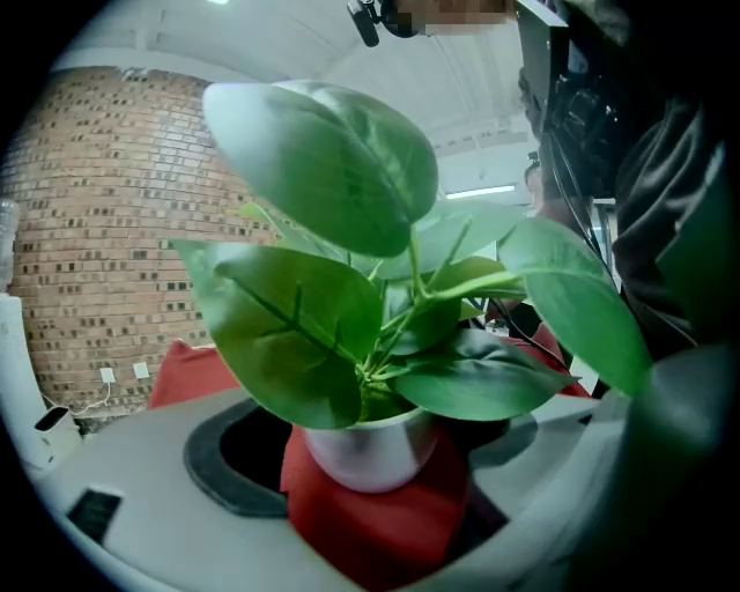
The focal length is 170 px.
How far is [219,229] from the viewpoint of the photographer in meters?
0.977

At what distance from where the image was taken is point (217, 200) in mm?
936

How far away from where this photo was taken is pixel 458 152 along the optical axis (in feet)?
7.213

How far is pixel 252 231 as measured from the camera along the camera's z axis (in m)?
1.177

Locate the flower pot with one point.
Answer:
(371, 452)
